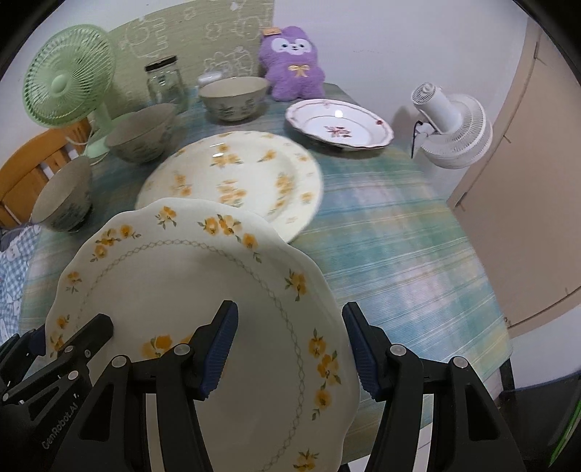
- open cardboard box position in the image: no open cardboard box visible
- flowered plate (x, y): column 232, row 178
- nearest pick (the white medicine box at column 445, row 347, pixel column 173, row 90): not visible
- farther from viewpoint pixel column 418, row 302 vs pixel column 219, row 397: pixel column 418, row 302
